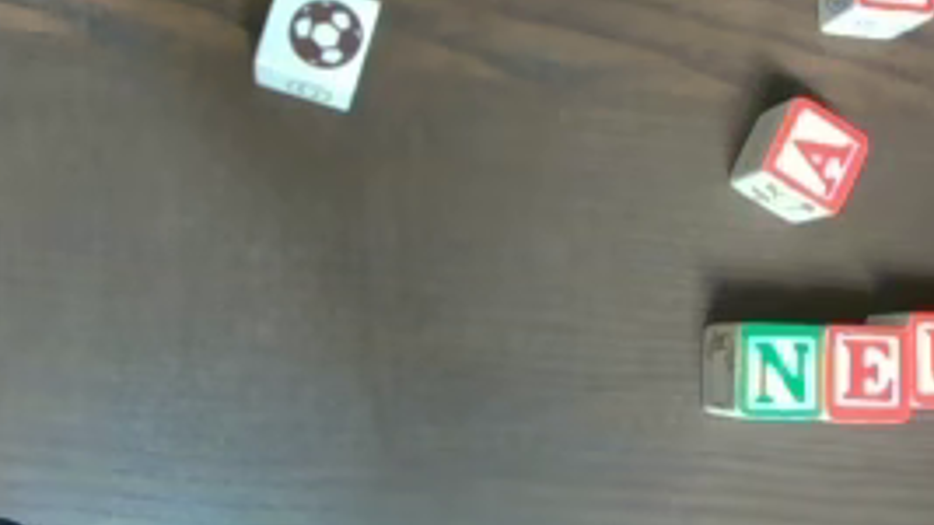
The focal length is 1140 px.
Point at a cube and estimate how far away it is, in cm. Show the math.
Location: (799, 159)
Endpoints: (774, 215), (828, 108)
Size in pixels = √((828 - 774)² + (215 - 108)²) = 120 px
Real size ≈ 3.9 cm
Distance from the camera = focal length × real size / size in pixels = 1140 × 3.9 / 120 = 37.0 cm
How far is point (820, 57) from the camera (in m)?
0.410
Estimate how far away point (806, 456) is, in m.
0.386
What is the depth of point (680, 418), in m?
0.378
